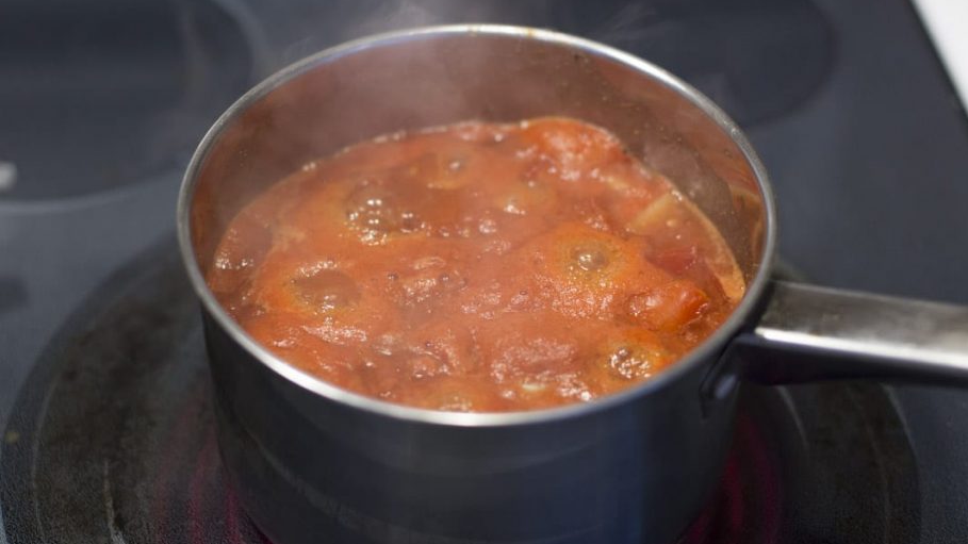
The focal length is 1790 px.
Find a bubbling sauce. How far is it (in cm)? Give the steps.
Position in the image: (478, 266)
Opposite edges: (212, 266), (739, 275)
Apparent size = √((739 - 212)² + (275 - 266)²) = 527 px
Actual size ≈ 16.5 cm
Distance from the camera = focal length · actual size / apparent size = 1790 · 16.5 / 527 = 56.0 cm
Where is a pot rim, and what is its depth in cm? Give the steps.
Position in the image: (459, 416)
Opposite edges: (176, 225), (773, 242)
Apparent size = √((773 - 176)² + (242 - 225)²) = 597 px
Actual size ≈ 16.0 cm
Distance from the camera = focal length · actual size / apparent size = 1790 · 16.0 / 597 = 48.0 cm
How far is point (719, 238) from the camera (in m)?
0.592
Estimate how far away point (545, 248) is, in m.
0.560
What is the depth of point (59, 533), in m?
0.529
